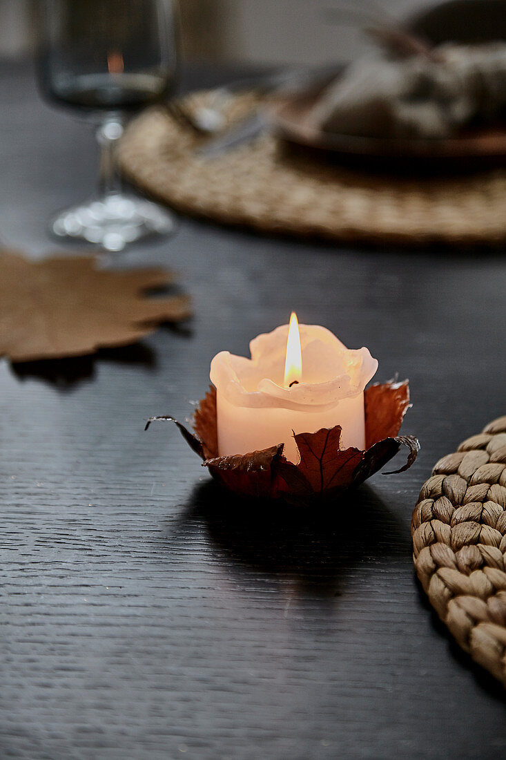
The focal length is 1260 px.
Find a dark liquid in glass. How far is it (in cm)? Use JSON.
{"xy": [108, 92], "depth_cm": 84.0}
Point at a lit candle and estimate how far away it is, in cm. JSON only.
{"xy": [289, 390], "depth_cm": 49.9}
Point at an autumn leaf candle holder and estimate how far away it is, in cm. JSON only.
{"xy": [299, 448], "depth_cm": 49.4}
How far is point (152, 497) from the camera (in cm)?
53.9
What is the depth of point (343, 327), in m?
0.701
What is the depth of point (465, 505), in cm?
50.0
